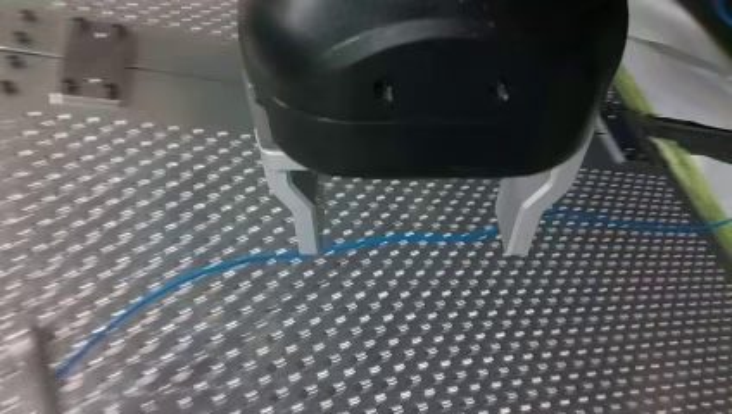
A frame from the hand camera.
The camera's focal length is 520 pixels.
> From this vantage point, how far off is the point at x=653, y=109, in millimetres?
795 millimetres
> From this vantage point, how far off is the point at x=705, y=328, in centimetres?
54 centimetres
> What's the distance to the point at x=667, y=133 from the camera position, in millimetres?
767 millimetres
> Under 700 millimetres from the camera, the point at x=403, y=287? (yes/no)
Yes
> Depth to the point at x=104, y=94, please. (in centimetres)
43 centimetres
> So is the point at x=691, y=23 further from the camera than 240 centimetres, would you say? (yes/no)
No
